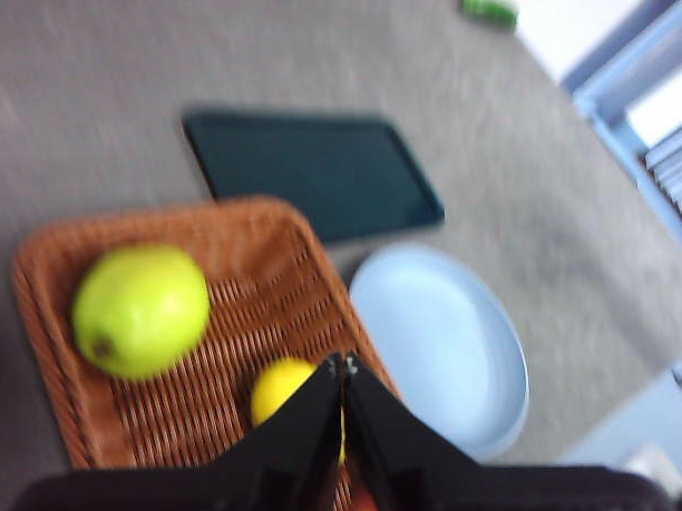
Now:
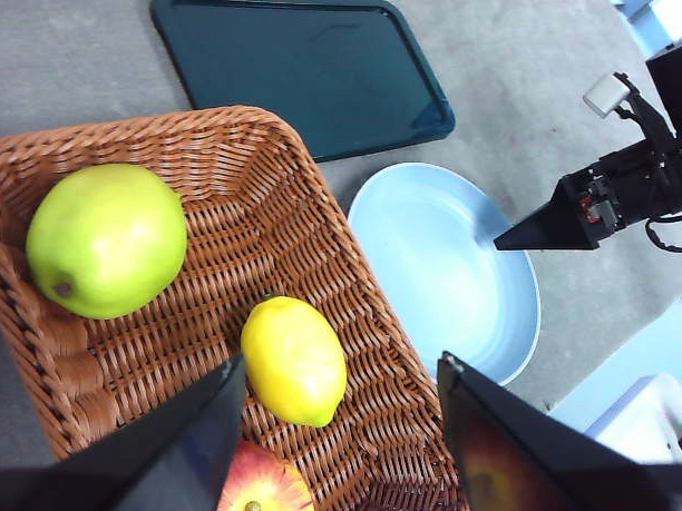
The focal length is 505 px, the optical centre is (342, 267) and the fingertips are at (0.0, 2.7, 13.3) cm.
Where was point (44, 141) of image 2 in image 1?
[90, 227]
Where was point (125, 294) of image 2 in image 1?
[153, 355]
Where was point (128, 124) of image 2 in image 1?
[164, 214]
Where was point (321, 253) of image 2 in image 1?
[325, 323]
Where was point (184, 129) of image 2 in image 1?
[210, 219]
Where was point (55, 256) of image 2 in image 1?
[98, 320]
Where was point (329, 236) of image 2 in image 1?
[332, 308]
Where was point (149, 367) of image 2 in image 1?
[165, 424]
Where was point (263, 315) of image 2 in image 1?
[270, 379]
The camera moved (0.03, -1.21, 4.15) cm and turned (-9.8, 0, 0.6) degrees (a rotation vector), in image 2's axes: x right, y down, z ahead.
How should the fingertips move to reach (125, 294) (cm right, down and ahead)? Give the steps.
Same point in image 1: (153, 355)
Lens distortion: small
Without the rotation = (153, 355) rotated by (9.8, 0, -0.6) degrees = (156, 270)
Disparity in x = 156 - 125 = 31 px
Pixels from centre = 156 - 342 = -186 px
Depth = (focal length × move right - pixels from centre × move ahead) / disparity = (505 × 0.03 - (-186) × 4.15) / 31 = (15.15 - (-771.9)) / 31 = 787.05 / 31 = 25.4 cm
Right of the camera = (x - centre x) × depth / focal length = (125 - 342) × 25.4 / 505 = -10.9 cm
Down from the camera = (y - centre y) × depth / focal length = (294 - 267) × 25.4 / 505 = 1.4 cm
From the fingertips = (right, down, depth) - fingertips = (-10.9, 1.4, 25.4) - (0.0, 2.7, 13.3) = (-10.9, -1.3, 12.1) cm
If I closed now, would that point be between the fingertips? no
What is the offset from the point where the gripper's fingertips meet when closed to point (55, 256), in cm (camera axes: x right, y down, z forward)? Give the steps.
Same point in image 1: (98, 320)
Lens distortion: small
Without the rotation = (98, 320) rotated by (9.8, 0, -0.6) degrees = (99, 236)
Disparity in x = 99 - 55 = 44 px
Pixels from centre = 99 - 342 = -243 px
Depth = (focal length × move right - pixels from centre × move ahead) / disparity = (505 × 0.03 - (-243) × 4.15) / 44 = (15.15 - (-1008.45)) / 44 = 1023.6 / 44 = 23.3 cm
Right of the camera = (x - centre x) × depth / focal length = (55 - 342) × 23.3 / 505 = -13.2 cm
Down from the camera = (y - centre y) × depth / focal length = (256 - 267) × 23.3 / 505 = -0.5 cm
From the fingertips = (right, down, depth) - fingertips = (-13.2, -0.5, 23.3) - (0.0, 2.7, 13.3) = (-13.2, -3.2, 10.0) cm
If I closed now, would that point be between the fingertips? no
